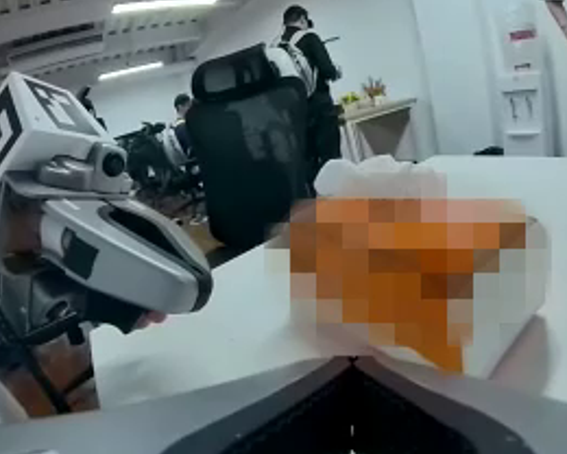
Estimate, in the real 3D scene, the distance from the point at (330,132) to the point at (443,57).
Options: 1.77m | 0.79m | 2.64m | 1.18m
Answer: 1.18m
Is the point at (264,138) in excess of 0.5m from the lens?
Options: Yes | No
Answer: Yes
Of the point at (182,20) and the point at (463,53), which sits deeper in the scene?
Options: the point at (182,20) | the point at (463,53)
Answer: the point at (182,20)
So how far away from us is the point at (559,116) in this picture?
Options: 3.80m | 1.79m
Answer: 1.79m
